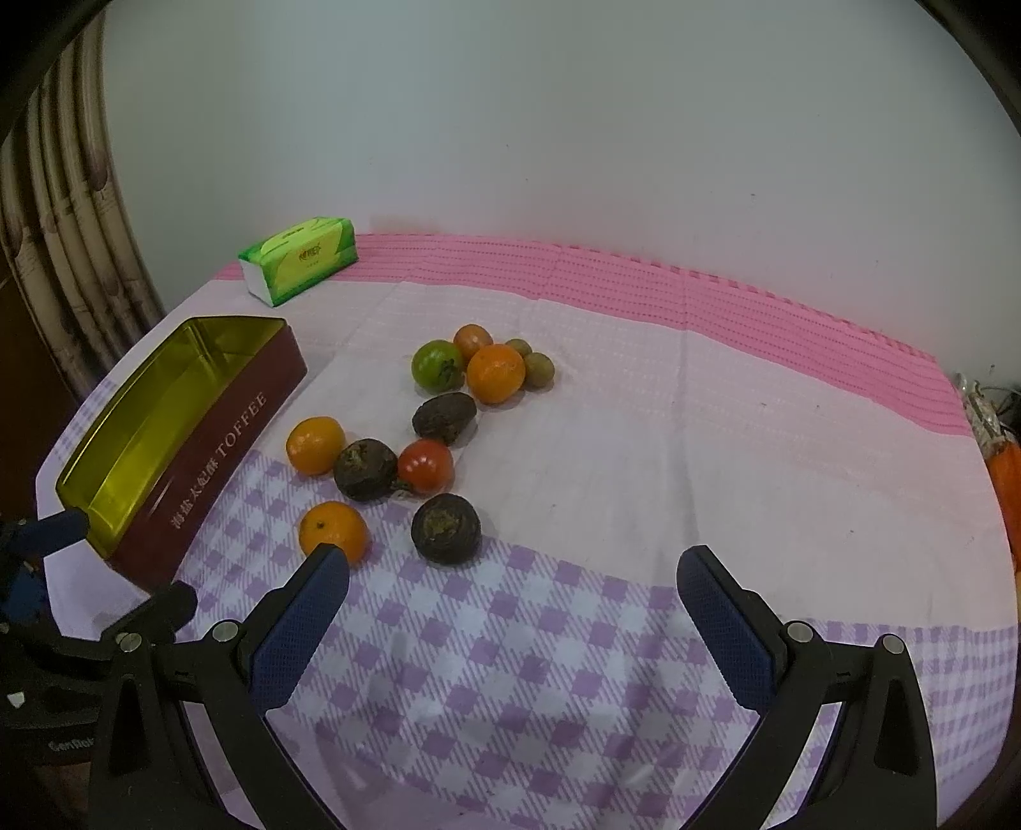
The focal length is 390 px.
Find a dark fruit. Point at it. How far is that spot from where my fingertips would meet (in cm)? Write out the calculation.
Where the fingertips would meet: pixel (515, 542), depth ≈ 12.9 cm
Dark fruit: pixel (445, 527), depth ≈ 18.7 cm
Ahead = object depth - fingertip depth = 18.7 - 12.9 = 5.8 cm
Right of the fingertips ≈ -3.4 cm
Down from the fingertips ≈ 0.9 cm
Straight-line distance = √(ahead² + right² + down²) = √(5.8² + (-3.4)² + 0.9²) = 6.8 cm
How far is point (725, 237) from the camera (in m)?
0.37
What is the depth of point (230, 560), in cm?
18.7
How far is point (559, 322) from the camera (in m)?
0.34
